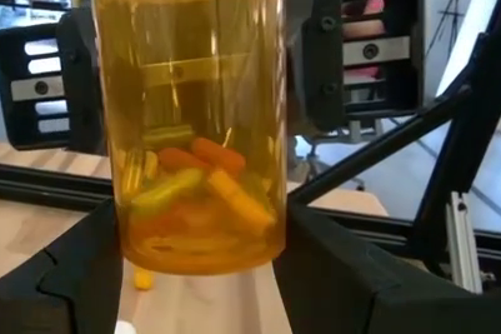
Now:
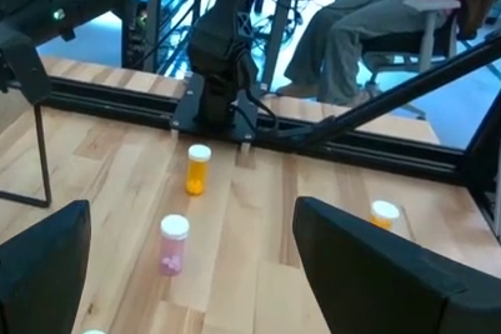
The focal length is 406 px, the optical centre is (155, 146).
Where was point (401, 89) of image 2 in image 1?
[347, 162]
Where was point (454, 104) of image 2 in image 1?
[387, 172]
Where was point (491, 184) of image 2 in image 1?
[444, 255]
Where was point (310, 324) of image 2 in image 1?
out of view
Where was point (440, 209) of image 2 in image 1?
hidden
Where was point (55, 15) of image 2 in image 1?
moved
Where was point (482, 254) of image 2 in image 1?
out of view
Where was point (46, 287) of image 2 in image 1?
on the gripper
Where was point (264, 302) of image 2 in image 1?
out of view
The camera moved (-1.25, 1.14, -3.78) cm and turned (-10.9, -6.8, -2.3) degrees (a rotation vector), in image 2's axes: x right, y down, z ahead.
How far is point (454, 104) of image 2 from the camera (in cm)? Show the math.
In image 1: (387, 172)
Lens distortion: small
With the camera's turn undone = (387, 172) rotated by (10.9, 6.8, 2.3) degrees = (457, 105)
Disparity in x = 457 - 454 = 3 px, too small to triangulate
Estimated depth ≈ 244.2 cm
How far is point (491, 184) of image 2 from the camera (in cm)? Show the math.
In image 1: (444, 255)
Lens distortion: too large to triangulate
Estimated depth ≈ 53.6 cm
